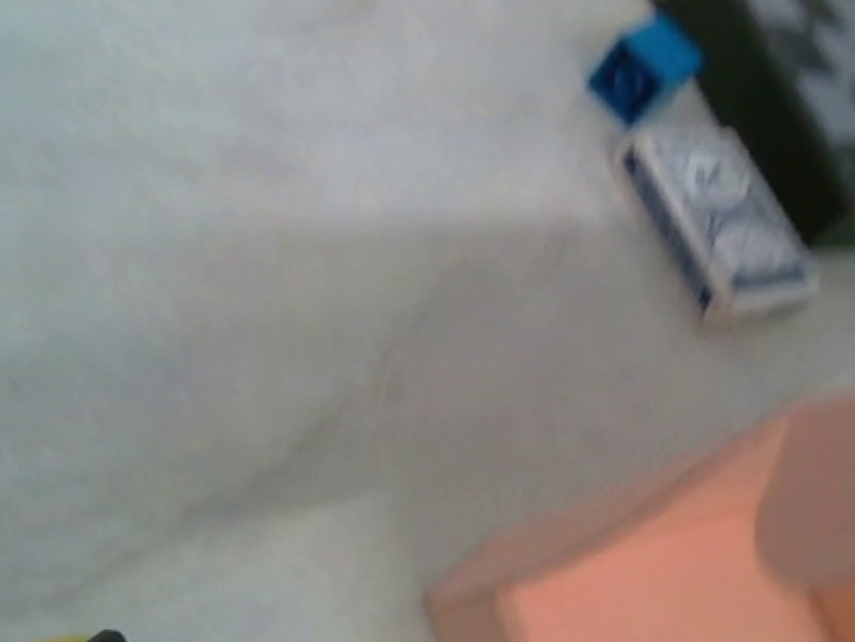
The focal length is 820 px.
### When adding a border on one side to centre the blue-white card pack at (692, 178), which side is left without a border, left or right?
Left

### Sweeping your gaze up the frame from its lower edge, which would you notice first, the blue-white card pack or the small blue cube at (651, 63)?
The blue-white card pack

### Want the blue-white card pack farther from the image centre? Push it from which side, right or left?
Left

